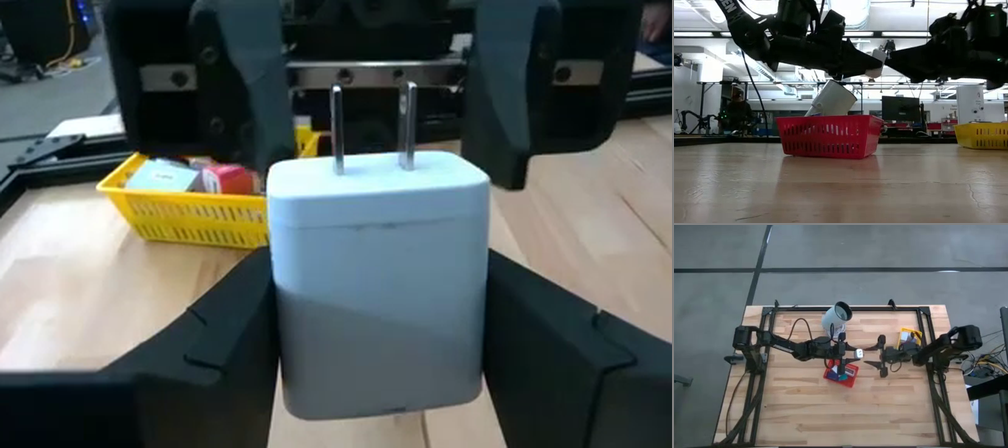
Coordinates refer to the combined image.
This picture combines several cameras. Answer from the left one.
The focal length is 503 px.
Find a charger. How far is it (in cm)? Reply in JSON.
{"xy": [377, 281], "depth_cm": 8.3}
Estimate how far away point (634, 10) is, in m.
0.168
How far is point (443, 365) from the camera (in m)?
0.088
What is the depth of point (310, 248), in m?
0.081
